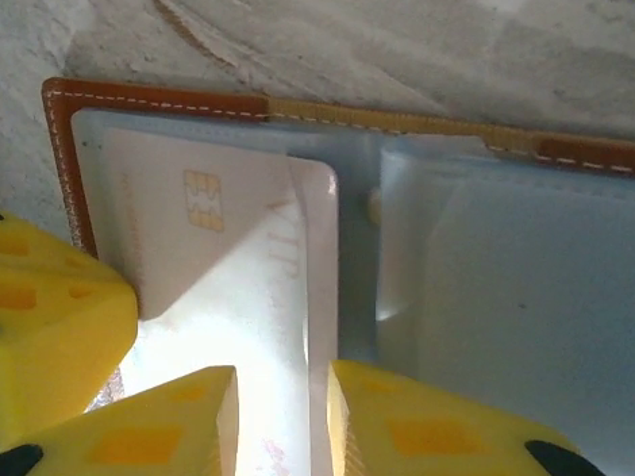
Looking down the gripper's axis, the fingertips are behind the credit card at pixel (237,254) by 16 mm.
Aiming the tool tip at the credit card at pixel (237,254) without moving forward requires 9 mm to the left and 18 mm up.
